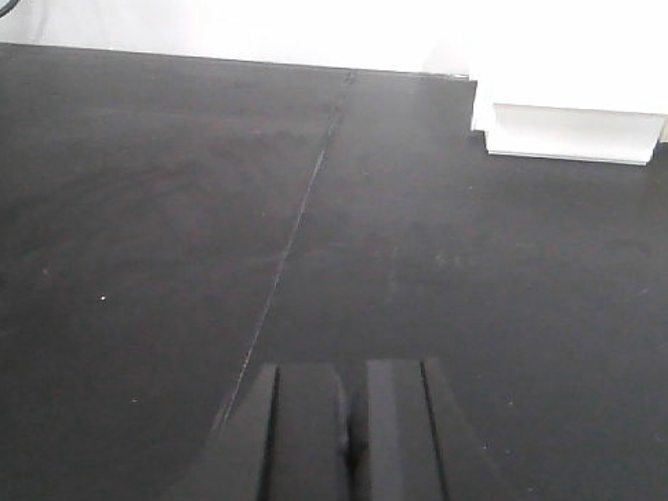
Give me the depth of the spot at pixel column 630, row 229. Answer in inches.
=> about 18.4in
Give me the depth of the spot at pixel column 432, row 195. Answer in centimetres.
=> about 50.5cm
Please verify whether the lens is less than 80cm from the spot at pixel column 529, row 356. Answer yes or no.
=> yes
